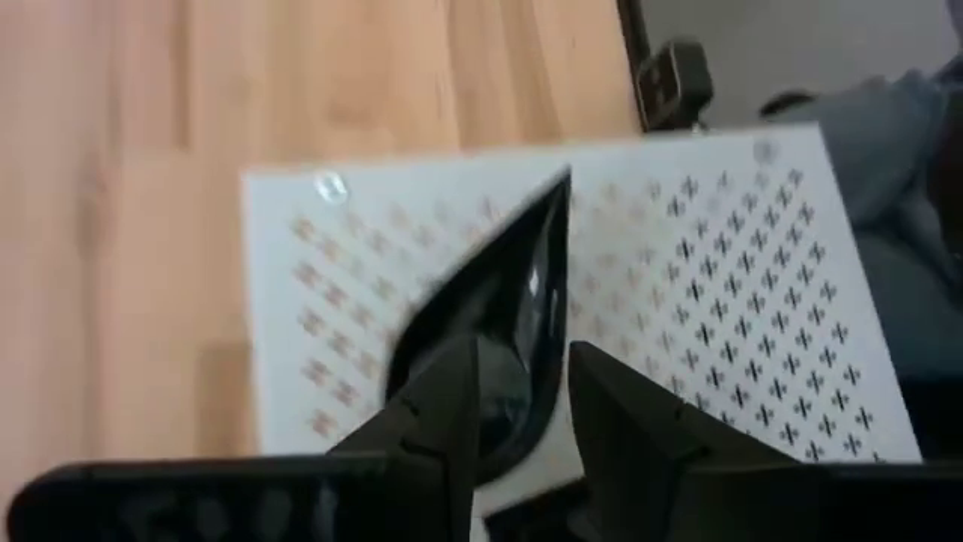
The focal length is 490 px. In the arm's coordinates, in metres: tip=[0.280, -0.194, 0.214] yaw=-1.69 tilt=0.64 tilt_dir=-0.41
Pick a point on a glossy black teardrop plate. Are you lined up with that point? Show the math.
Glossy black teardrop plate: at (500, 301)
Where the gripper would land if lowered straight down: (498, 370)
Error right in the picture ≈ 0.001 m
Error up in the picture ≈ 0.020 m
Picture right, in the arm's axes = (cos(yaw), sin(yaw)) = (cos(-1.69), sin(-1.69)) = (-0.119, -0.993)
Picture up, in the arm's axes = (-sin(yaw), cos(yaw)) = (0.993, -0.119)
Move = error right × picture right + error up × picture up = 0.001 × (-0.119, -0.993) + 0.020 × (0.993, -0.119) = (0.020, -0.003) m
New position = tip + move = (0.280, -0.194) + (0.020, -0.003) = (0.300, -0.197) m
Length of the move = √(0.020² + (-0.003)²) = 0.02022 m
Lined up (within 0.02 m)? 0.02022 ≥ 0.02, so no
